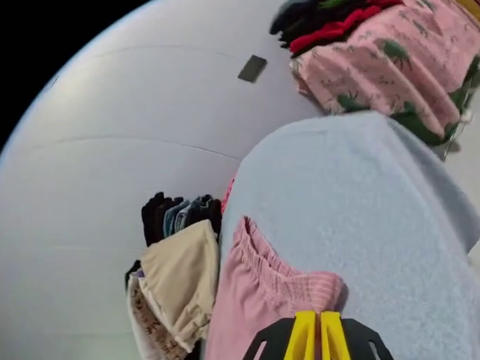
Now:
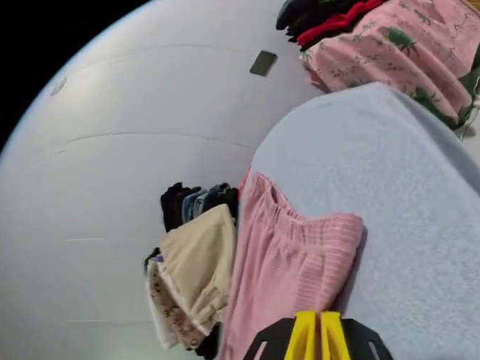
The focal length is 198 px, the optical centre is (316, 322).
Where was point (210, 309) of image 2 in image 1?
[193, 327]
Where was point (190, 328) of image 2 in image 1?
[172, 344]
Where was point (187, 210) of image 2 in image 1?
[168, 224]
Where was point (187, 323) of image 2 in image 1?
[169, 339]
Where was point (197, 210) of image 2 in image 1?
[179, 224]
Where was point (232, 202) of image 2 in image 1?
[214, 218]
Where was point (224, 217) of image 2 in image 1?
[206, 234]
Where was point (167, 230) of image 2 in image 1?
[148, 243]
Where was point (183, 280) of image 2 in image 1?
[165, 297]
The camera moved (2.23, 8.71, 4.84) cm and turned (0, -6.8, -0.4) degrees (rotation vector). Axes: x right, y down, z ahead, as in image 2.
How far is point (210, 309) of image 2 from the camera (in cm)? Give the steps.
Same point in image 1: (193, 327)
Lens distortion: too large to triangulate
Depth by eye: about 96.6 cm
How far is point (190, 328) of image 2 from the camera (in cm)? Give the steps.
Same point in image 1: (172, 344)
Lens distortion: too large to triangulate
Depth by eye: about 100.6 cm
